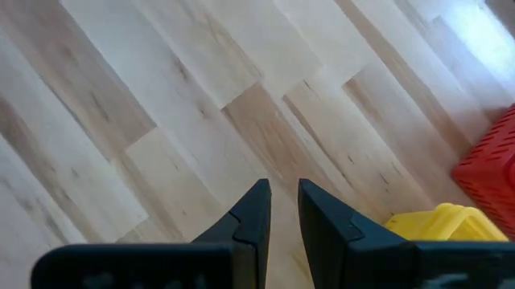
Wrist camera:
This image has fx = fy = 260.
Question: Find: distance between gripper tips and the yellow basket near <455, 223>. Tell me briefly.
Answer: The gap between the jaw tips and the yellow basket near <455, 223> is about 3.8in.

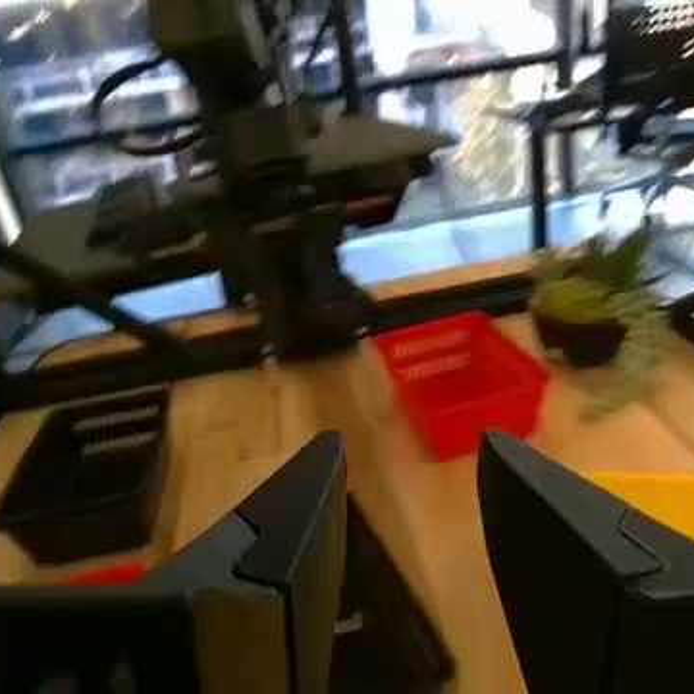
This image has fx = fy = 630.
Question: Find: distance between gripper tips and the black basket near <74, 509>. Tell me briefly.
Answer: The gap between the jaw tips and the black basket near <74, 509> is about 15.4in.

